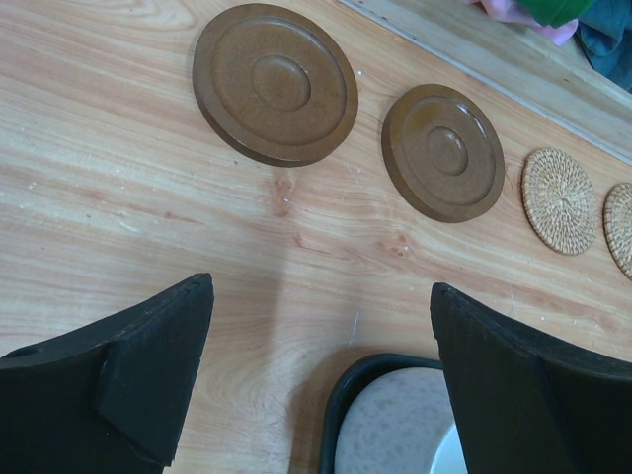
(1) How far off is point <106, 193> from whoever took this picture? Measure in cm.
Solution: 20.2
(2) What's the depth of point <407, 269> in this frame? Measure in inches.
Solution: 10.6
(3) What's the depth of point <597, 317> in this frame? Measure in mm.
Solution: 340
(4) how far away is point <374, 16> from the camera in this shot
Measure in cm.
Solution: 29.6
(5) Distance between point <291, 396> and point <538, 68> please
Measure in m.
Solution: 0.314
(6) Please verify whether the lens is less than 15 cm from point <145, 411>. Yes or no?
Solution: Yes.
